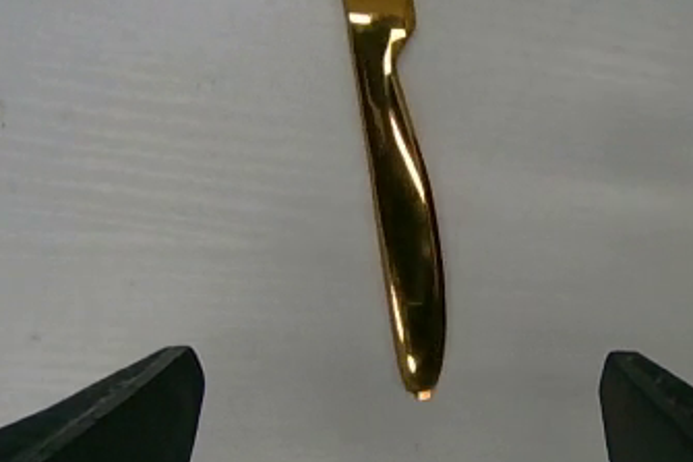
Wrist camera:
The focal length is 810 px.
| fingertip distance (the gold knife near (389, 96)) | 9.4 cm. |
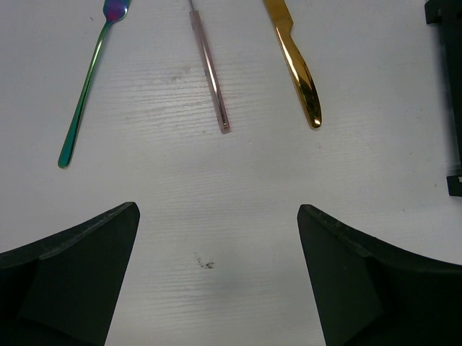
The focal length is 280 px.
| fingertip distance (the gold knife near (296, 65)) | 18.5 cm. |
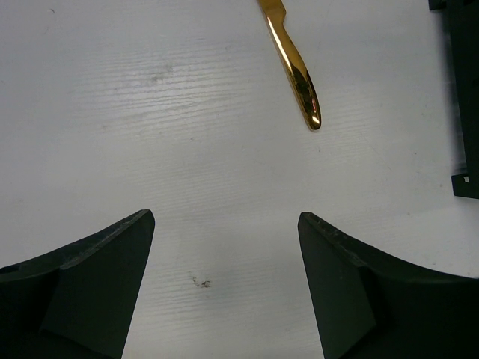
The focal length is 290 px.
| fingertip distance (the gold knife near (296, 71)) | 16.1 cm. |
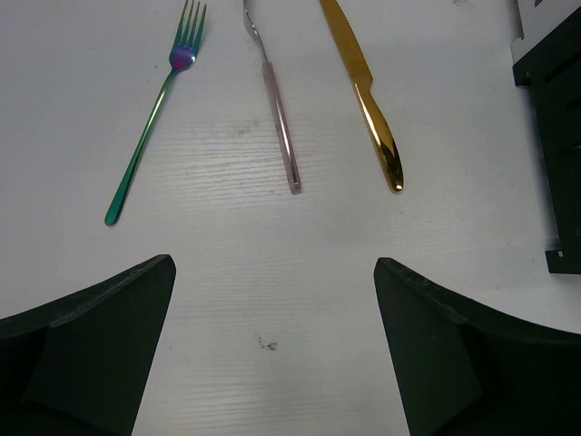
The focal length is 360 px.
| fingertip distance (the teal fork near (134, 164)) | 21.6 cm. |
